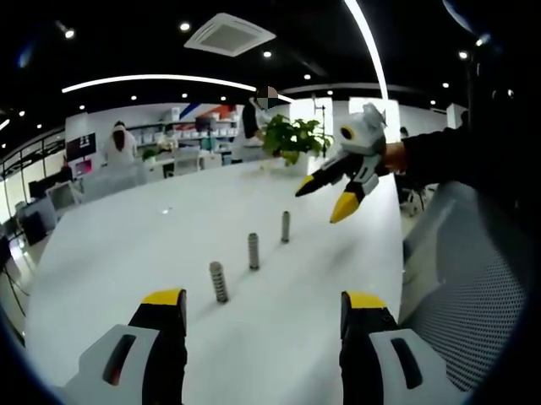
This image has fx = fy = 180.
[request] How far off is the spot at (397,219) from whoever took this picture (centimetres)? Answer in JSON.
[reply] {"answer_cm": 39.7}
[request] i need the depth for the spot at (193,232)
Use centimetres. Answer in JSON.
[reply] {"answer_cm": 36.6}
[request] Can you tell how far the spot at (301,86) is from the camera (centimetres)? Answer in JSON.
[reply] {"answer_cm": 425.6}
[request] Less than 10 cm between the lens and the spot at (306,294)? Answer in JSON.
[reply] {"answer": false}
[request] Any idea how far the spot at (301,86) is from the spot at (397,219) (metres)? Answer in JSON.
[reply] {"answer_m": 5.318}
